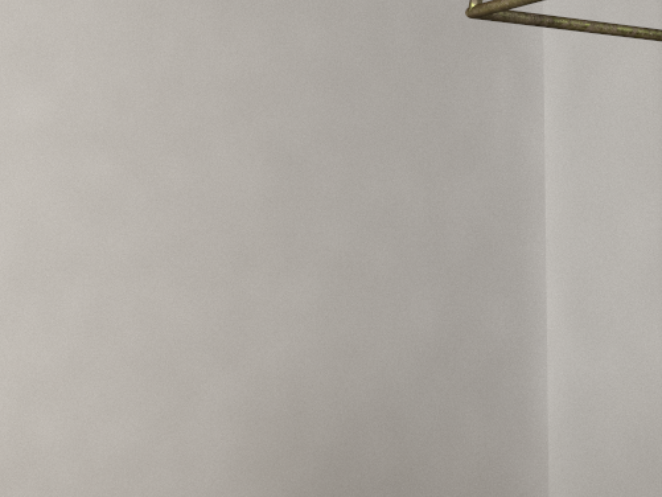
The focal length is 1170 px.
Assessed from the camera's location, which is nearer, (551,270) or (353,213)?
(353,213)

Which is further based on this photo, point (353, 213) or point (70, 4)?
point (353, 213)

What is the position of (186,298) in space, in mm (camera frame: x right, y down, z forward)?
(-408, 140, 3318)

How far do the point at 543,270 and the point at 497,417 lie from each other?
533 millimetres

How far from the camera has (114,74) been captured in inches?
126

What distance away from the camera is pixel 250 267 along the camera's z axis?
11.3 ft

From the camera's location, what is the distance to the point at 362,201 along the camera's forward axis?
365 cm

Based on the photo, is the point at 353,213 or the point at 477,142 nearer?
the point at 353,213

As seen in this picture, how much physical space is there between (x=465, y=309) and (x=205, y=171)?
3.43ft

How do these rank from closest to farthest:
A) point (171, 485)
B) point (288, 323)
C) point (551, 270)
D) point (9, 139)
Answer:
point (9, 139) < point (171, 485) < point (288, 323) < point (551, 270)

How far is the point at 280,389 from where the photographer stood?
11.4 ft

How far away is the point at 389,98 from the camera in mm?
3703

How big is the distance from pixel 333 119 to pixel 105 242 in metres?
0.83

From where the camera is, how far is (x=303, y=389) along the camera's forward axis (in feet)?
11.6

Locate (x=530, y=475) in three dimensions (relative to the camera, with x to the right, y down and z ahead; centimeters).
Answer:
(68, 78, 402)

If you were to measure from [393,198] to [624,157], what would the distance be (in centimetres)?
75

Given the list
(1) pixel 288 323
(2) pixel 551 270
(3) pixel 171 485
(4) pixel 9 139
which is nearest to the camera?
(4) pixel 9 139

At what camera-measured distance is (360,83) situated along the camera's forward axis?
12.0 ft

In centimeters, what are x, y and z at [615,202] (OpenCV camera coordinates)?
(92, -15, 379)

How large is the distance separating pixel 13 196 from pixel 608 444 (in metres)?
2.05

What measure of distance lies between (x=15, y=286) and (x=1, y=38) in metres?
0.64

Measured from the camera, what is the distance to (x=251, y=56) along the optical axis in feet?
11.3

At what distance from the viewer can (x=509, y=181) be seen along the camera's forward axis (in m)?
3.97
